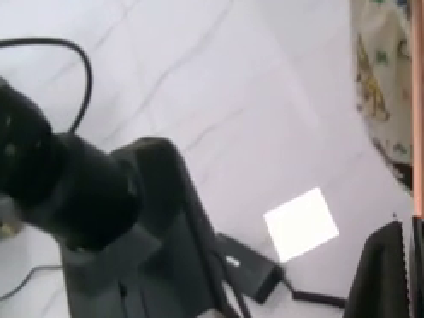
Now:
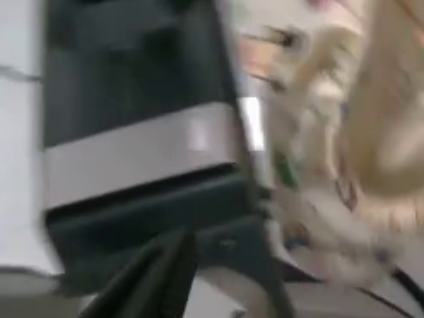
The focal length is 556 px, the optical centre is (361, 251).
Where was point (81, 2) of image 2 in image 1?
[88, 253]
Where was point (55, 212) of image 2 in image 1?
out of view
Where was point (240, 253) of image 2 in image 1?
out of view
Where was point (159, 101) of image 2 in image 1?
out of view
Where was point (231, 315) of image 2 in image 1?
out of view
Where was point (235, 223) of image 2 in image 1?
out of view
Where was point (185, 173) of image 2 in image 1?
out of view
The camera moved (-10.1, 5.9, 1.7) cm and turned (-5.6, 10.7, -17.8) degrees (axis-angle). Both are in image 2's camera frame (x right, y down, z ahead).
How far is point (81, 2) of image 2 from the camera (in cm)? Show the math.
Match in image 1: (88, 253)
Lens distortion: small
Without the rotation = (88, 253) rotated by (5.6, -10.7, 17.8) degrees = (-35, 84)
Shift in x = -35 - 81 = -116 px
Pixels from centre = -35 - 361 = -396 px
Depth = (focal length * move right - pixels from centre * move ahead) / shift = (556 * (-10.1) - (-396) * 1.7) / (-116) = (-5615.6 - (-673.2)) / (-116) = -4942.4 / (-116) = 42.6 cm
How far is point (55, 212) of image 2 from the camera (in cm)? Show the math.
Match in image 1: out of view, so can't triangulate
Estimated depth ≈ 37.4 cm
